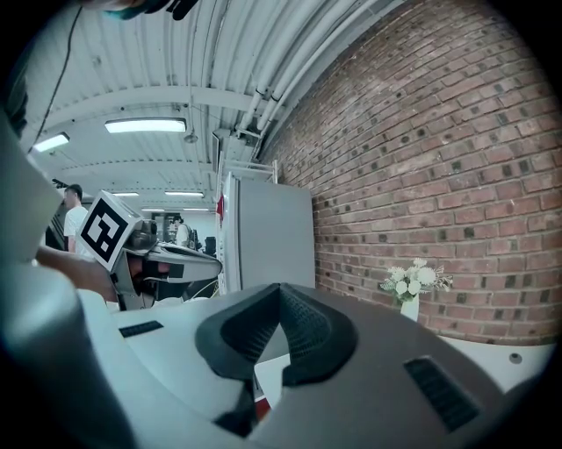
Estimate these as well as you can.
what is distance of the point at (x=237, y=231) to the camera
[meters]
In this image, the depth of the point at (x=237, y=231) is roughly 0.64 m.
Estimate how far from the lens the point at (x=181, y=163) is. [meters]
From the viewpoint of this photo, the point at (x=181, y=163) is 2.55 m away.
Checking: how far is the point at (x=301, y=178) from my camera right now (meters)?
The point at (x=301, y=178) appears at a camera distance of 1.12 m.
